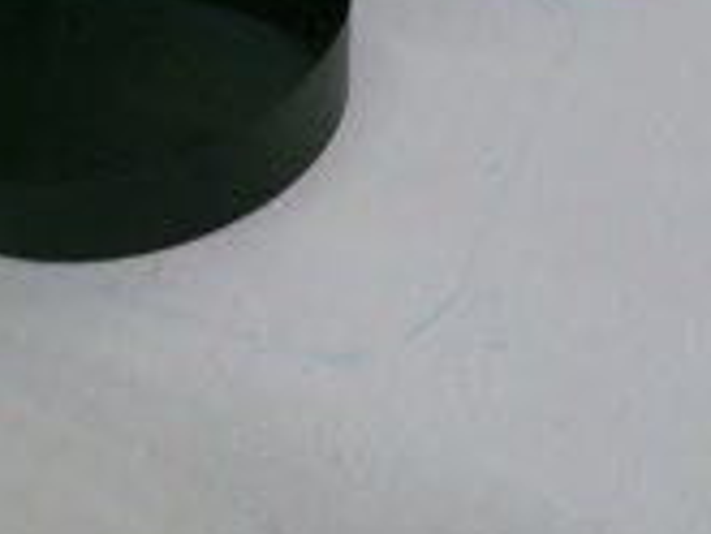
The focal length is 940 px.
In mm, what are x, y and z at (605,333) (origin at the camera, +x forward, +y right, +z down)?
(233, 57, 16)

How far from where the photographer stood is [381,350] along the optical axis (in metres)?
0.227

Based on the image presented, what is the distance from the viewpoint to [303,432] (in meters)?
0.211

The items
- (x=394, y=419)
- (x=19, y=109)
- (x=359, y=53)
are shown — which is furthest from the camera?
(x=359, y=53)

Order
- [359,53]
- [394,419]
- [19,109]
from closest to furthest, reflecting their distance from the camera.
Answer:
[394,419]
[19,109]
[359,53]

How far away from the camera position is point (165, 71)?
0.993 feet

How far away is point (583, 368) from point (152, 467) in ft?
0.329

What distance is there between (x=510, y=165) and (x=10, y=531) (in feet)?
0.542

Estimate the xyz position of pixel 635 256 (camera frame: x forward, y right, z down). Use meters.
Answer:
(0.249, 0.067, -0.002)

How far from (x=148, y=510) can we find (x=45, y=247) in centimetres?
8.3

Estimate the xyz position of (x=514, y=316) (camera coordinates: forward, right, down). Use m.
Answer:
(0.236, 0.037, 0.012)

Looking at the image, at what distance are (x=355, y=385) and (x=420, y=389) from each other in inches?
0.58

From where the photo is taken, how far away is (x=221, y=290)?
24.0 cm

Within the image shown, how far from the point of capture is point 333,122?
0.906 feet

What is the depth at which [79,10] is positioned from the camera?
327 mm

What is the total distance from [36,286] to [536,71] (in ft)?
0.539

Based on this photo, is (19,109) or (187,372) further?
(19,109)

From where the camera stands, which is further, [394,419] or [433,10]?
[433,10]

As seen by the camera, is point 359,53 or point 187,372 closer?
point 187,372

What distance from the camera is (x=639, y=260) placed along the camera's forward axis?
24.9cm

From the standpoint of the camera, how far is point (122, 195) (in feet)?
0.761

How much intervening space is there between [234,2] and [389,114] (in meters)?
0.078

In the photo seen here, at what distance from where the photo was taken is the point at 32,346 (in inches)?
8.91
